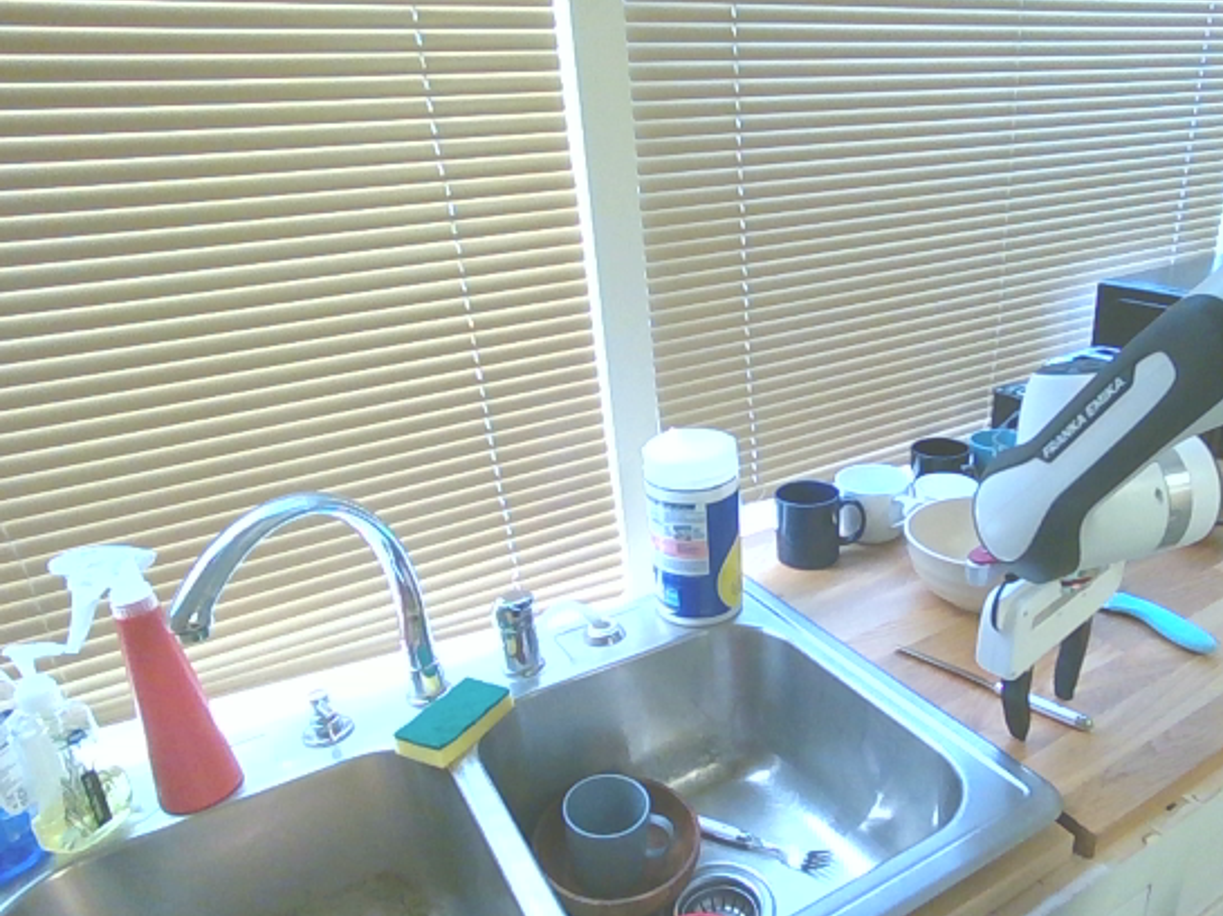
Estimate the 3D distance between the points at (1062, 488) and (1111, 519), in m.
0.059
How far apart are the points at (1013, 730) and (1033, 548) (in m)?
0.286
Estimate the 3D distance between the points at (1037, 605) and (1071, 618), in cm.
7.6
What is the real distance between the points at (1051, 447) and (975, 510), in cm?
9.1
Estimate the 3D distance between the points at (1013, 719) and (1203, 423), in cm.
39.8
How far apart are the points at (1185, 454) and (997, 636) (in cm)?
20.7
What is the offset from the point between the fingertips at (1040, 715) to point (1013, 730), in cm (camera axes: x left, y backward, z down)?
3.6, 3.1, 0.7
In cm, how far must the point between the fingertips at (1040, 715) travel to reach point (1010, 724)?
5.2
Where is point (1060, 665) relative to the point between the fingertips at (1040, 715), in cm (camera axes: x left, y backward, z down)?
-2.5, -1.4, -4.5
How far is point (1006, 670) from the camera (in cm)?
73.9
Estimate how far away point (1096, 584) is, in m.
0.816
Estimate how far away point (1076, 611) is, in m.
0.800
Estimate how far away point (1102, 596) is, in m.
0.832
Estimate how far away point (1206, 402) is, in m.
0.486
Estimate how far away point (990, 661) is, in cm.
74.7
